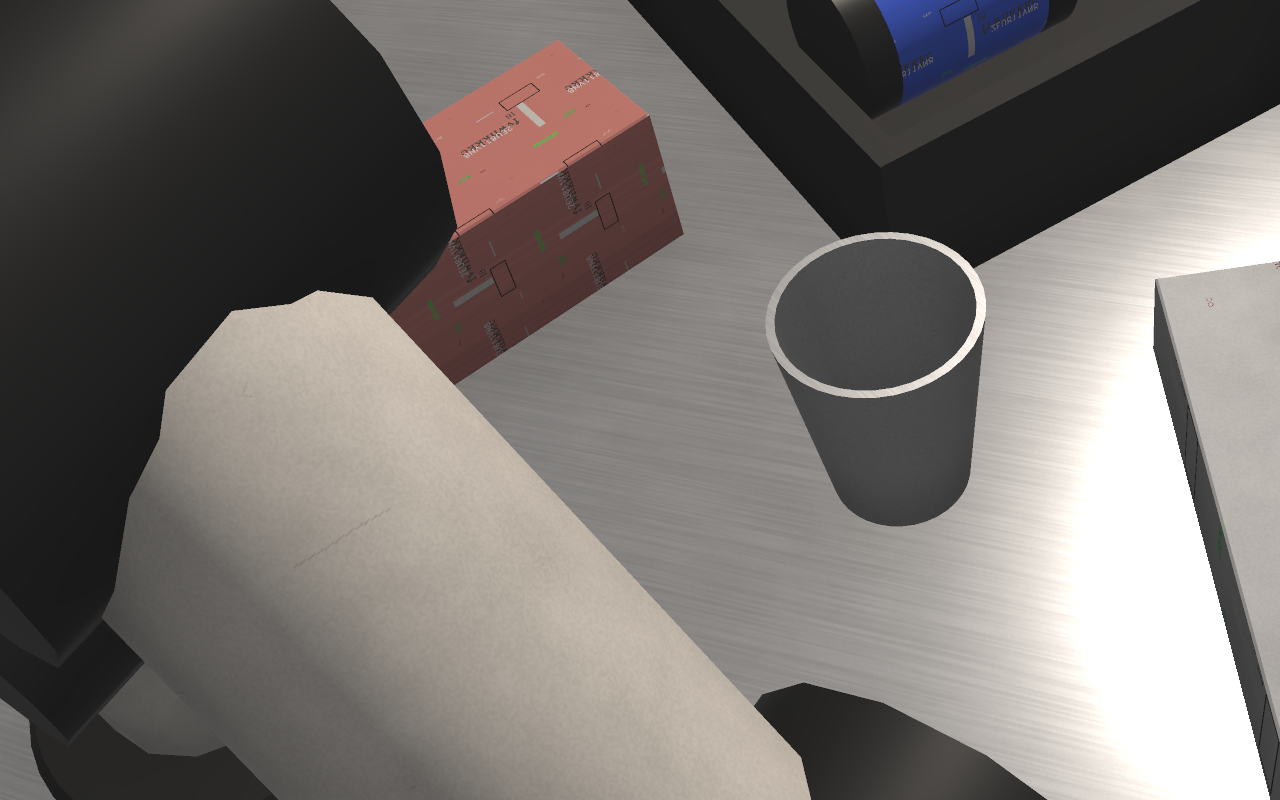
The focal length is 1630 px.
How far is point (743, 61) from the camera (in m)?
0.670
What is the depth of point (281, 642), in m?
0.288
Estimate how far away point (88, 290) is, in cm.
27.1
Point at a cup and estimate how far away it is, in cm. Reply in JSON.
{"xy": [878, 342], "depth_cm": 57.5}
